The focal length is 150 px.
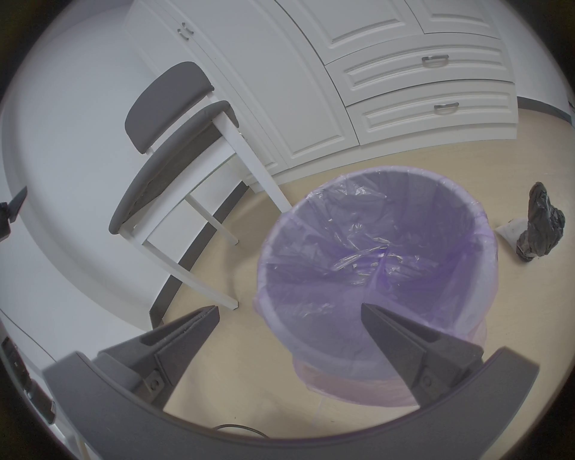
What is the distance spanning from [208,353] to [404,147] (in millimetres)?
1098

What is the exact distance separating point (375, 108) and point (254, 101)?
534mm

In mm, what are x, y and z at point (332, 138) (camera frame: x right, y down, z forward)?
(204, -417, 632)

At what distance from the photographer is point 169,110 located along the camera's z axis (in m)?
0.381

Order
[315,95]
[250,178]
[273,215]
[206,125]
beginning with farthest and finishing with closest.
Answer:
[250,178] → [273,215] → [315,95] → [206,125]

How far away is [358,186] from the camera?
20.4 centimetres

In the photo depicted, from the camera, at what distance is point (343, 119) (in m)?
0.541

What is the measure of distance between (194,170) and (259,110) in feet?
1.977

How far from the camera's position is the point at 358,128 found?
0.550 metres

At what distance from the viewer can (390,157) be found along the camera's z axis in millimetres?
573

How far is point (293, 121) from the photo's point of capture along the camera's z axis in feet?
2.053

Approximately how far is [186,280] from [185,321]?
0.390 metres

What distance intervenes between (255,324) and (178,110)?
2.511 ft

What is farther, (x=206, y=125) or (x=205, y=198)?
(x=205, y=198)

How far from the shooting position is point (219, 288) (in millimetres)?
606

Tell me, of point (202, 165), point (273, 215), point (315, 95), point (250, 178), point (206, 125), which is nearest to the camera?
point (206, 125)

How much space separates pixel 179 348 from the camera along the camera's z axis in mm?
50

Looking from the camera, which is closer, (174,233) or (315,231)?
(315,231)

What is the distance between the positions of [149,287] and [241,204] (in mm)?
842

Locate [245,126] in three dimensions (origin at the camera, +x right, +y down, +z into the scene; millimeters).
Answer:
(-223, -549, 714)

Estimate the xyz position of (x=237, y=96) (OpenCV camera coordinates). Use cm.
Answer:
(-24.0, -64.6, 58.6)

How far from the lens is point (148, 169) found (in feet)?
0.655

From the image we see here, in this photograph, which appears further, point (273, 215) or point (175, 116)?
point (273, 215)
